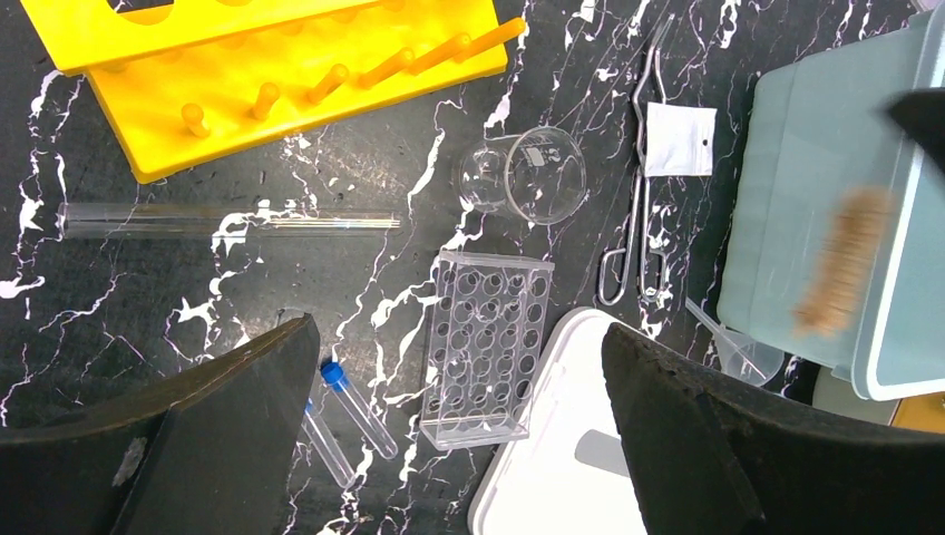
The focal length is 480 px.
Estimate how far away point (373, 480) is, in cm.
34.5
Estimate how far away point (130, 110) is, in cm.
23.6
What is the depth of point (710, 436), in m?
0.084
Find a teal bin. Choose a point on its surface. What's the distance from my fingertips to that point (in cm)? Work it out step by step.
Where the fingertips would meet: pixel (456, 329), depth ~ 14.9 cm
Teal bin: pixel (828, 145), depth ~ 37.9 cm
Ahead = object depth - fingertip depth = 37.9 - 14.9 = 23.0 cm
Right of the fingertips ~ 29.3 cm
Down from the fingertips ~ -11.9 cm
Distance = sqrt(ahead**2 + right**2 + down**2) = sqrt(23.0**2 + 29.3**2 + (-11.9)**2) = 39.1 cm
